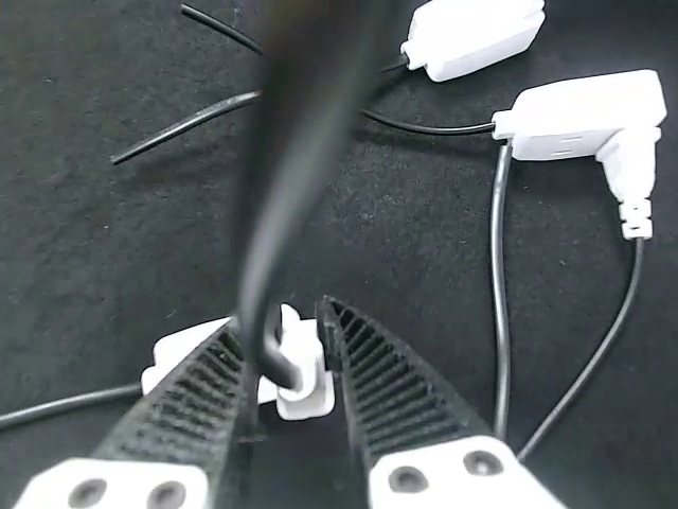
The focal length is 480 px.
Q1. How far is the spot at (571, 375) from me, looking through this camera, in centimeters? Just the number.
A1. 17.5

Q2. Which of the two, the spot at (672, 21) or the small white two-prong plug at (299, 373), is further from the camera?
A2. spot at (672, 21)

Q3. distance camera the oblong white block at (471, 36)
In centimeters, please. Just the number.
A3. 19.4

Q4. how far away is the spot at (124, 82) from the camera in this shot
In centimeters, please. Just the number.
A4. 21.0

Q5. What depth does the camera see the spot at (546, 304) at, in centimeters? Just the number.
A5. 18.2

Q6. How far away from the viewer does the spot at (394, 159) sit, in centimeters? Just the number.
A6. 19.8

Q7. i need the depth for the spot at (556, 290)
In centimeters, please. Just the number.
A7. 18.3

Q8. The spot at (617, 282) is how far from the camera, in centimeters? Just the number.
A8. 18.4

